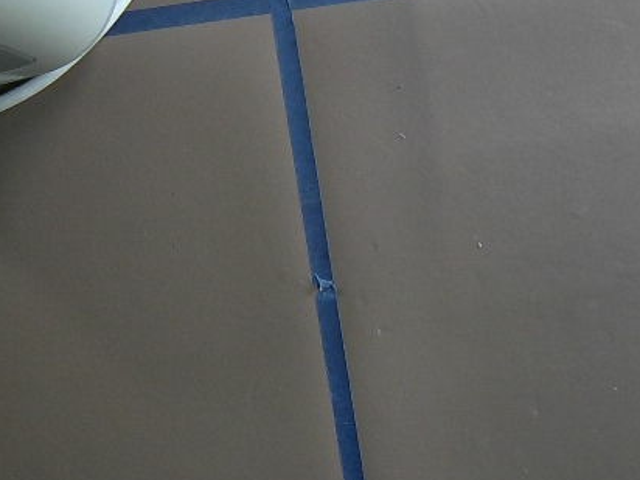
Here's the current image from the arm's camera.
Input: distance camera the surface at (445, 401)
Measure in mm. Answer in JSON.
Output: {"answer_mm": 351}
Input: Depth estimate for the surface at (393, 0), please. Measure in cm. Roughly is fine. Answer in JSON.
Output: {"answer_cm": 33}
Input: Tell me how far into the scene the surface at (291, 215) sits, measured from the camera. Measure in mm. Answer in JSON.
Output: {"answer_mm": 340}
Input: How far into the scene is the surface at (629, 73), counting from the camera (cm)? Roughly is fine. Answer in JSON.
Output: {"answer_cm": 34}
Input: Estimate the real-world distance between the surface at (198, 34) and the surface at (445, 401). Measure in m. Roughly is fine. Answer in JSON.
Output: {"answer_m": 0.21}
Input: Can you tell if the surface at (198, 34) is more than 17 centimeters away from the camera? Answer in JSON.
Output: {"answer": true}
